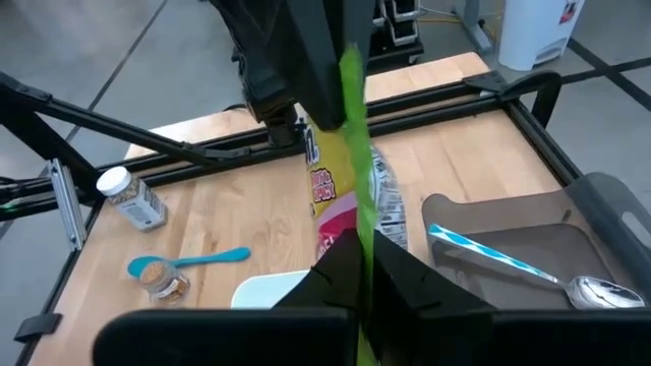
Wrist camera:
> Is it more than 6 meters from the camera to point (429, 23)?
no
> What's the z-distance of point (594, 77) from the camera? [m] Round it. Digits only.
1.8
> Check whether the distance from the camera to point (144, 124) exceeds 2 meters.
yes
